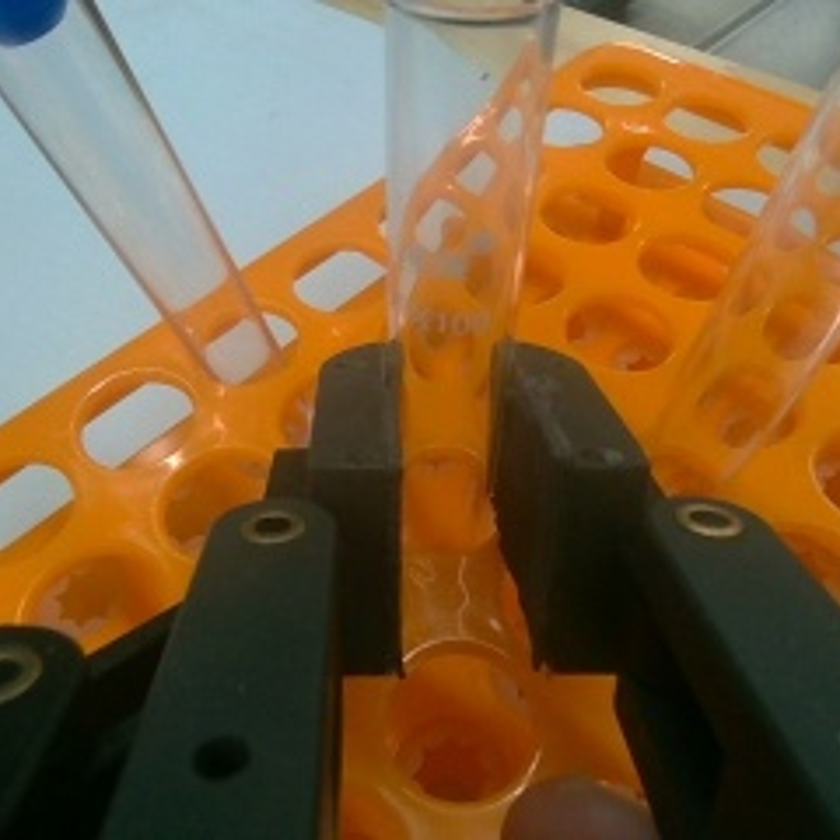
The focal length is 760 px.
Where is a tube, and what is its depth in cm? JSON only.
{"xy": [40, 43], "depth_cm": 7.8}
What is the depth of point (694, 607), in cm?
6.2
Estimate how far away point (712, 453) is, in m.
0.107
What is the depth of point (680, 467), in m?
0.107
